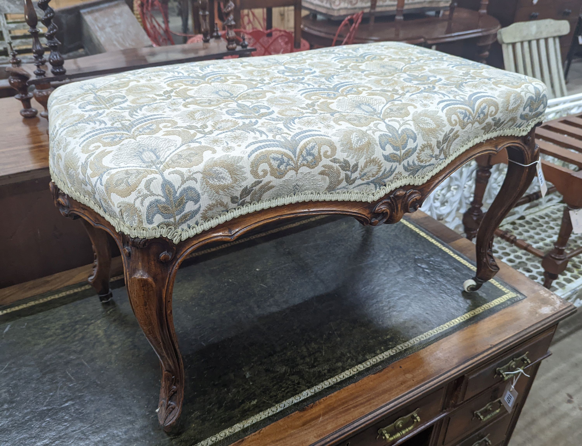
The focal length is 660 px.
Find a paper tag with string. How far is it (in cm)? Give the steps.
Pixel: (511, 391)
Edges: (506, 409), (519, 368)
Span in pixels = sqrt((519 - 506)**2 + (409 - 368)**2) = 43 px
Real span ~ 10.5 cm
Depth = focal length * real span / span in pixels = 660 * 10.5 / 43 = 161.2 cm
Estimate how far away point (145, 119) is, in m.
1.193
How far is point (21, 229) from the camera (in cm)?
164.5
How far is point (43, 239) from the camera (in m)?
1.694
